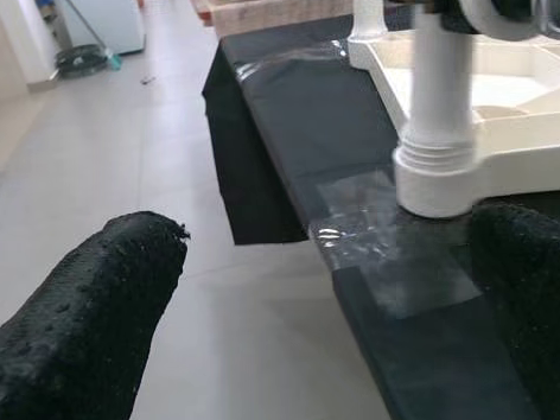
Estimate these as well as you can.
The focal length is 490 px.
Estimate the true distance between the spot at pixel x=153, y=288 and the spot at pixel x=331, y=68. I get 526 millimetres.
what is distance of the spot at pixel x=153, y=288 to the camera That's 89 millimetres.
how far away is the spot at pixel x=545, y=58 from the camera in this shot It's 451 millimetres away.
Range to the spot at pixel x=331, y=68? Estimated at 575 millimetres.
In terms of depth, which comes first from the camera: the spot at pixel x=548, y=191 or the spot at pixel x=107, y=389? That's the spot at pixel x=107, y=389.
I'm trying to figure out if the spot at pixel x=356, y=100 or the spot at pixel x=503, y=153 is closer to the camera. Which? It's the spot at pixel x=503, y=153.
